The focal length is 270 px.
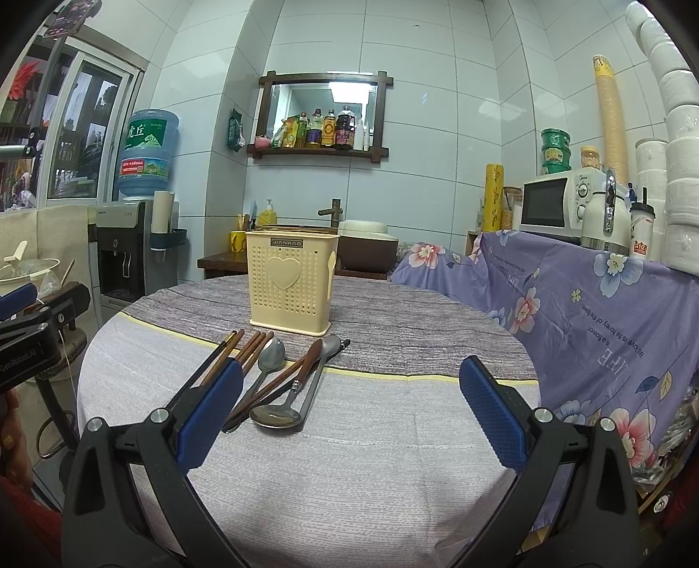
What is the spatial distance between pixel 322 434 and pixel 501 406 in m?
0.183

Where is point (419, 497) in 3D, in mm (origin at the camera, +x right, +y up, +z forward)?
(50, -155, 143)

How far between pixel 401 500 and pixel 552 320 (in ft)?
2.304

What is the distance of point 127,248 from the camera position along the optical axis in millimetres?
792

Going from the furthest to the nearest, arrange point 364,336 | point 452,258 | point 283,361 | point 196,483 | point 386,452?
point 452,258 → point 364,336 → point 283,361 → point 386,452 → point 196,483

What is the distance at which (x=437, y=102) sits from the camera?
1.245 m

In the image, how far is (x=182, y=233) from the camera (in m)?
0.968

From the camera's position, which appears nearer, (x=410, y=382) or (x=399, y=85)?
(x=410, y=382)

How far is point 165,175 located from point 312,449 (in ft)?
4.041

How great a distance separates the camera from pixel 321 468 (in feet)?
0.559

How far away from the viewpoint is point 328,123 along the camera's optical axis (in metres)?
1.227

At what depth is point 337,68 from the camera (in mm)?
1219

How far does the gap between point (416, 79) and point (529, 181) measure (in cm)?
90.1

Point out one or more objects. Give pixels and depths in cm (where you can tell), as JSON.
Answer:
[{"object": "microwave", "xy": [555, 203], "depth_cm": 75.1}, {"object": "wood-handled ladle", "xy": [280, 413], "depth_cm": 22.0}, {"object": "chopsticks", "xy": [245, 350], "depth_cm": 33.6}, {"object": "floral-covered counter", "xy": [590, 306]}]

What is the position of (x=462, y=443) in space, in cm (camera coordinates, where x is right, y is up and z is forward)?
(10.2, -14.7, 19.6)

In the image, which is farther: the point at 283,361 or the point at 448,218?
the point at 448,218

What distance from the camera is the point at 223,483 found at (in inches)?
5.40

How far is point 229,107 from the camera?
3.288 ft
